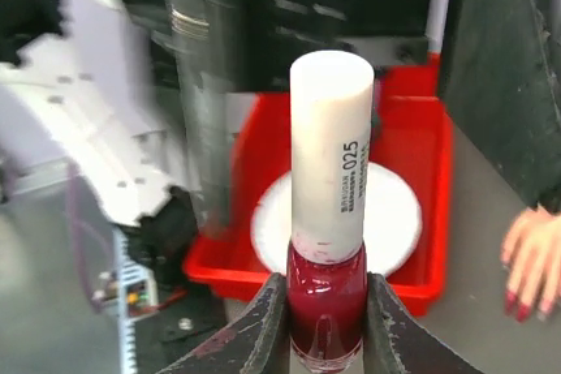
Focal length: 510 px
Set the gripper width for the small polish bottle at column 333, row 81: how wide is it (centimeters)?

The small polish bottle at column 333, row 81: about 1.6 centimeters.

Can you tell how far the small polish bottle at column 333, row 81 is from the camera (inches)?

It's about 3.6 inches away.

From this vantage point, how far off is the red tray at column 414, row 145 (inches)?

About 30.7 inches from the camera.

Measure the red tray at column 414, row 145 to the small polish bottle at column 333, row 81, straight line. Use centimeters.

It comes to 70.4 centimeters.

